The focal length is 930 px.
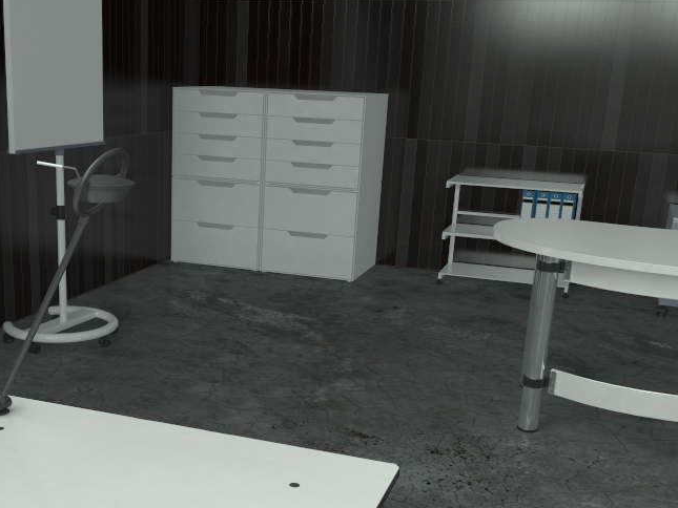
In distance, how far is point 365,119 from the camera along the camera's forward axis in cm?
576

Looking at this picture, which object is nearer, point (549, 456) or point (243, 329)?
point (549, 456)

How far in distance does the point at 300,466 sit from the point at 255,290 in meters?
4.01

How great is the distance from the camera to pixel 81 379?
3910 millimetres

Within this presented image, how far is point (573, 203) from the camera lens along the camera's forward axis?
5.75 metres

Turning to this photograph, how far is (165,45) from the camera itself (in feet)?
19.6

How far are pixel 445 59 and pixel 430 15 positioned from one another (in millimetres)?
296

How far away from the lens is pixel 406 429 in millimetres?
3582

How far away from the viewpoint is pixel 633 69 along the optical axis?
19.2ft

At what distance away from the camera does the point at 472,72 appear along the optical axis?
20.0 feet

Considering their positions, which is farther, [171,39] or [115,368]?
[171,39]

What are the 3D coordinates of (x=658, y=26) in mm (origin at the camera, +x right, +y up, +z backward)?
(1888, 1347, -5761)

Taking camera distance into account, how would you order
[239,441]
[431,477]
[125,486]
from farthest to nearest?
1. [431,477]
2. [239,441]
3. [125,486]

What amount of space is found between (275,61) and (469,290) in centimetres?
206

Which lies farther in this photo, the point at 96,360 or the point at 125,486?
the point at 96,360

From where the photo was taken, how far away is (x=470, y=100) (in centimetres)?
614

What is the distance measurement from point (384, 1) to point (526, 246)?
319cm

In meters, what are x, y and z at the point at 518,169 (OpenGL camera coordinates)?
(1.15, 0.54, -6.14)

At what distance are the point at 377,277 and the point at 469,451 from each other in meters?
2.79

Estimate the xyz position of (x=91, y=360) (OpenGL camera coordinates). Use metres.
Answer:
(-1.13, -0.49, -4.16)

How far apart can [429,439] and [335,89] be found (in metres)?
3.40

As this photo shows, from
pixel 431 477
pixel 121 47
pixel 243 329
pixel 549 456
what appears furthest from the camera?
pixel 121 47

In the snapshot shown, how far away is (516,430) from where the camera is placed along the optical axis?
3.64 m
